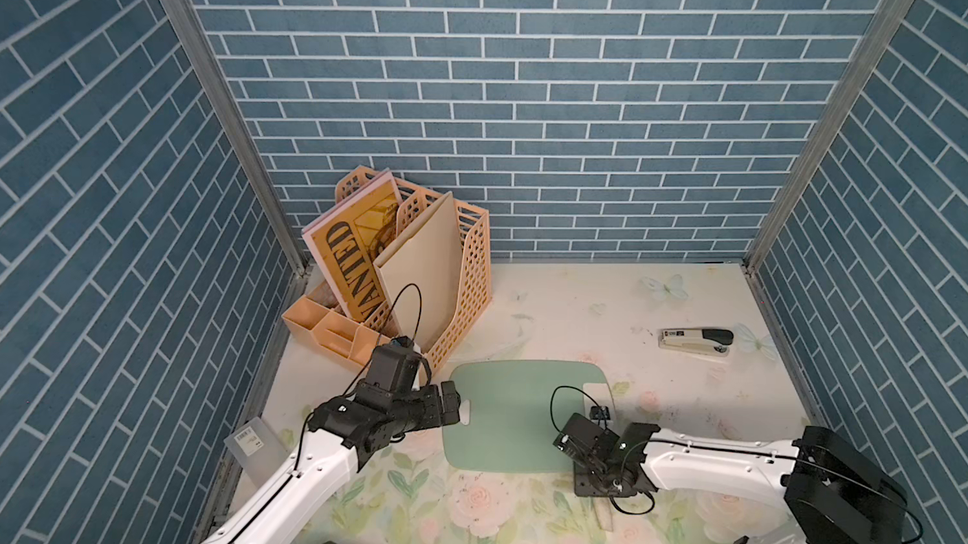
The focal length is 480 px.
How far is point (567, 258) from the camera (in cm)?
126.3
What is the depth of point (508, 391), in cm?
99.7
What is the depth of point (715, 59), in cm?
88.4
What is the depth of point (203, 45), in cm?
84.3
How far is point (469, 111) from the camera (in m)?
0.957
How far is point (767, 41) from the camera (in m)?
0.860
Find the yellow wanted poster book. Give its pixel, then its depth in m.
(345, 239), 0.924 m
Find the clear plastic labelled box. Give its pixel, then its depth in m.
(247, 444), 0.893 m
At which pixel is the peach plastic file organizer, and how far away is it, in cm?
(360, 176), 104.8 cm
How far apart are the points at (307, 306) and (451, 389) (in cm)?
48.2
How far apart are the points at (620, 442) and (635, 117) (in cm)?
66.2
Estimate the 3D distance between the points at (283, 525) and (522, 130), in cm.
81.7
